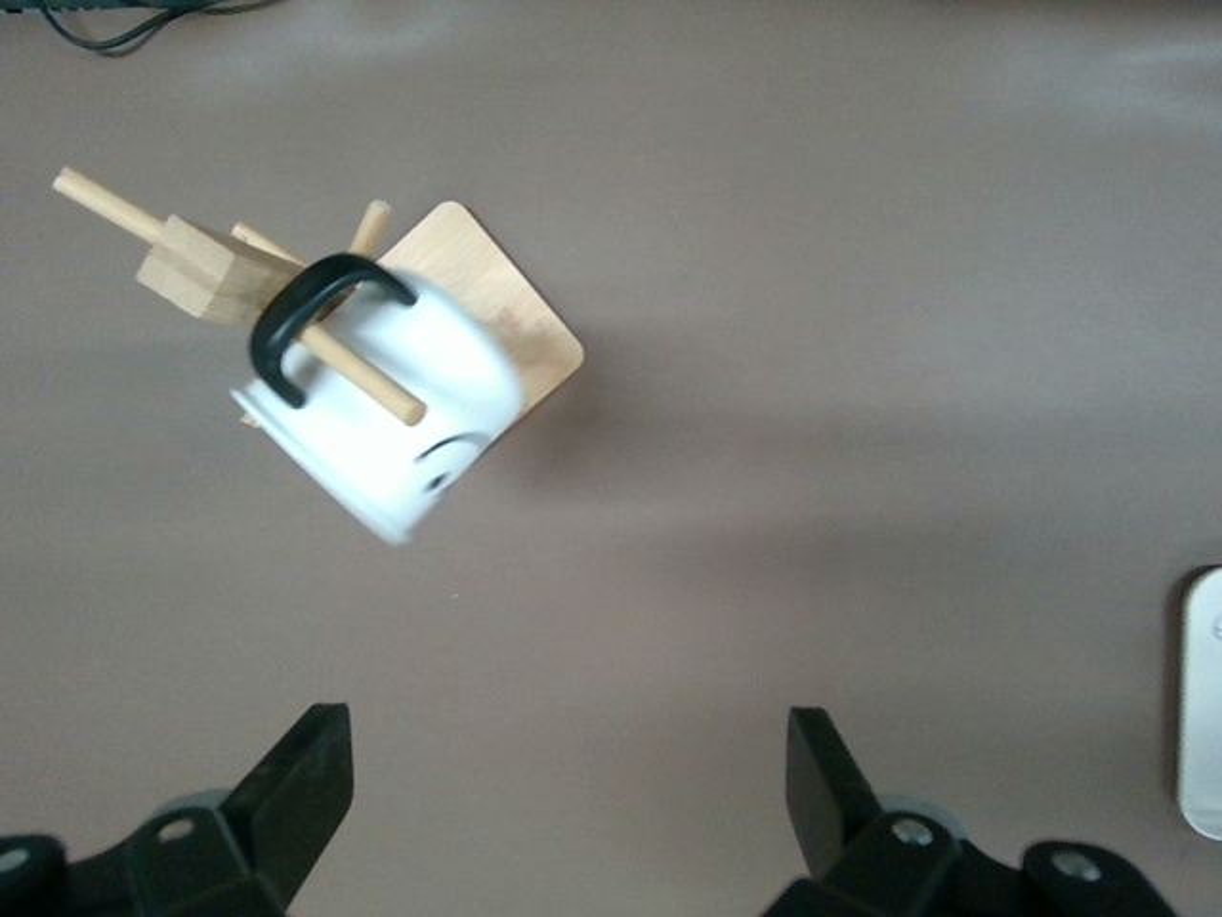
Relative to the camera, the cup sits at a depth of 29.3cm.
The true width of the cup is 9.9cm.
